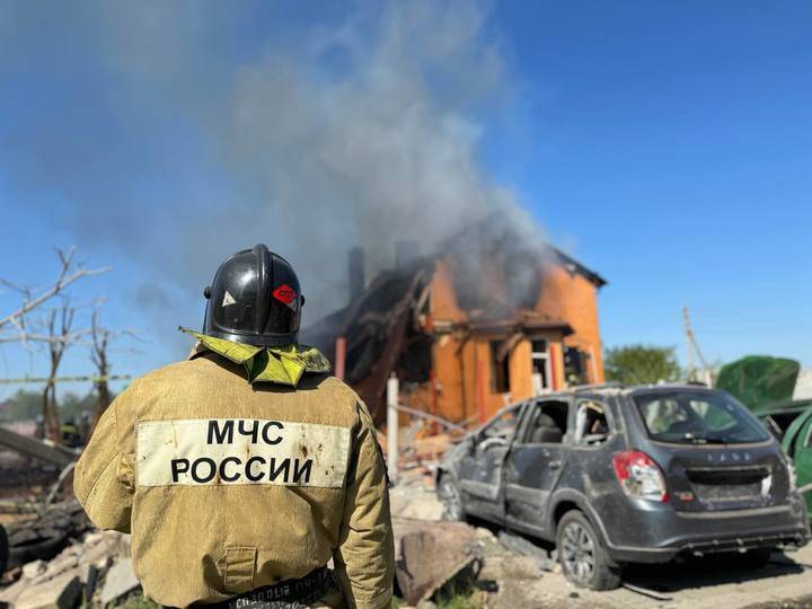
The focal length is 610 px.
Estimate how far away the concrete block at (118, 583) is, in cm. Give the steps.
Edge pixels: (98, 598), (135, 574)
Physical size ≈ 33.0 cm
Size in pixels = √((135 - 98)² + (598 - 574)²) = 44 px
Depth = focal length · physical size / size in pixels = 610 · 33.0 / 44 = 457.5 cm
